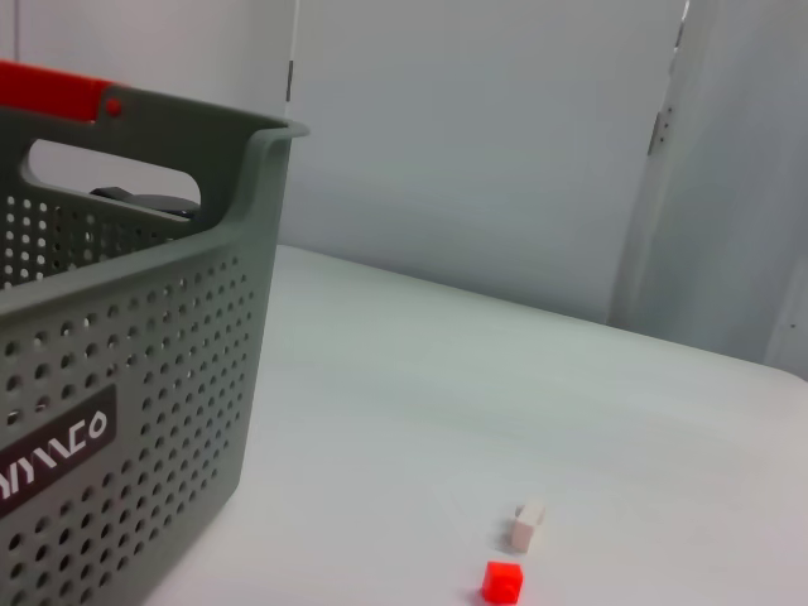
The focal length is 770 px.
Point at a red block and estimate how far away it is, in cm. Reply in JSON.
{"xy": [503, 577], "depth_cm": 35.7}
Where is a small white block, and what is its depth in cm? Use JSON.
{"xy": [528, 520], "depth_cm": 40.4}
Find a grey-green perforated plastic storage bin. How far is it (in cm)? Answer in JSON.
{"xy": [130, 350], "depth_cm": 25.7}
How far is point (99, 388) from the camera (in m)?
0.246
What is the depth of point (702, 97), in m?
0.782
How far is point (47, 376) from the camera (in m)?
0.221
